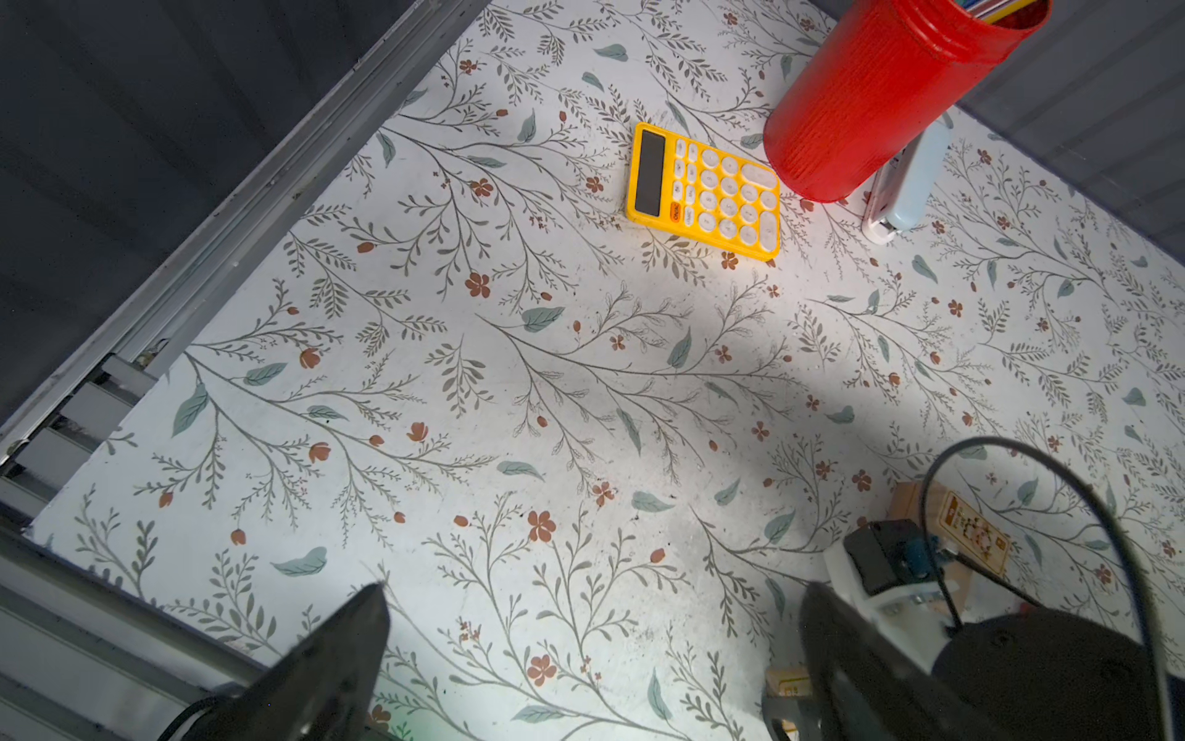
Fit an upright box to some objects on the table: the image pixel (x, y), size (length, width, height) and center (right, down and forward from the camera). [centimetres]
1. yellow calculator: [679, 185]; [13.6, 8.3, 1.7]; [9.5, -13.6, 35.3] cm

